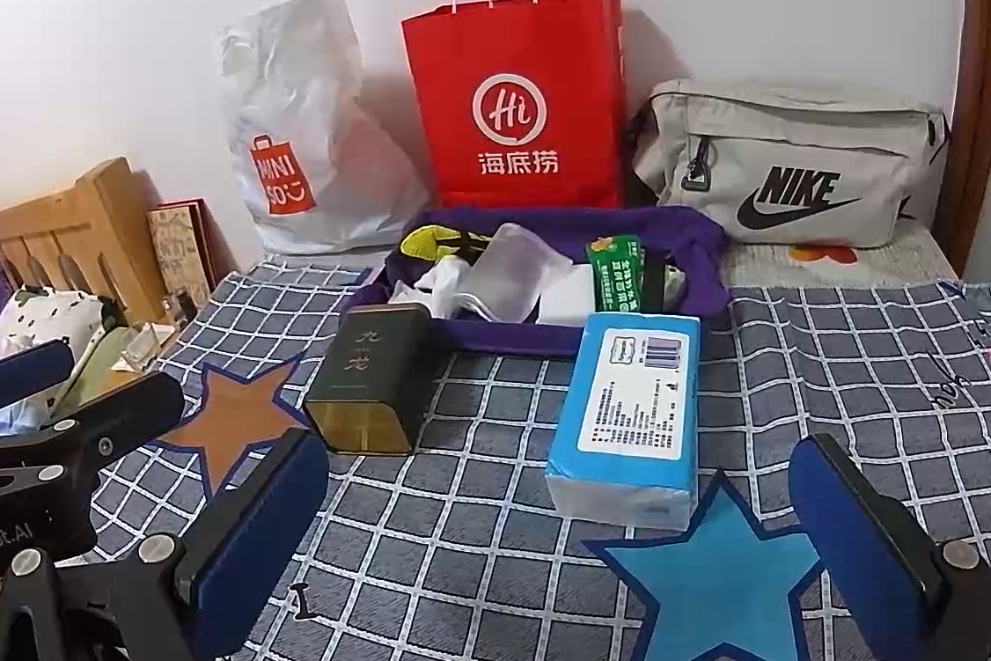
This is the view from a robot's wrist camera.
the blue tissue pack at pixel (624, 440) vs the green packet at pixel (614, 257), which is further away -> the green packet
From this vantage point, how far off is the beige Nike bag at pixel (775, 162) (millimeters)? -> 544 millimeters
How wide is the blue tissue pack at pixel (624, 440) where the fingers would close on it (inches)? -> 3.5 inches
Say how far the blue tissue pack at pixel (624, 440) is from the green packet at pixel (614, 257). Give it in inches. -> 9.2 inches
